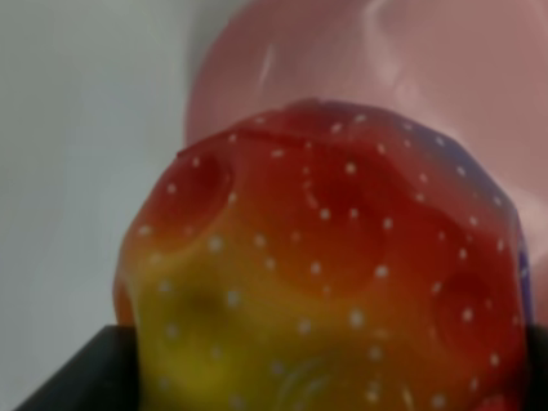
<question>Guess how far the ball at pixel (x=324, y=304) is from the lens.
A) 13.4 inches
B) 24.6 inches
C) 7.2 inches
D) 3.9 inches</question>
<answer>D</answer>
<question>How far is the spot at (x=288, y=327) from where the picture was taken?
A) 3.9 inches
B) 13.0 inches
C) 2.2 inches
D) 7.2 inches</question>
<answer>A</answer>
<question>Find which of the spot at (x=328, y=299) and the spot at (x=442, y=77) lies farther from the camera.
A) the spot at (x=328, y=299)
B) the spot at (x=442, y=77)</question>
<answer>B</answer>
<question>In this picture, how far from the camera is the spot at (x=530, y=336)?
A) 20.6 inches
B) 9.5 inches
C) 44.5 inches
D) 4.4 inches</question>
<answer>D</answer>
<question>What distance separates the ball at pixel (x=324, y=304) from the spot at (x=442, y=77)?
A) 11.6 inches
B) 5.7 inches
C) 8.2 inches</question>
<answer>B</answer>
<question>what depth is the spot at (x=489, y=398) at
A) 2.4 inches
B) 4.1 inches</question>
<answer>B</answer>
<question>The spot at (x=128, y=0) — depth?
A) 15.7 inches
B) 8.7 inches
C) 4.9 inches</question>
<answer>B</answer>
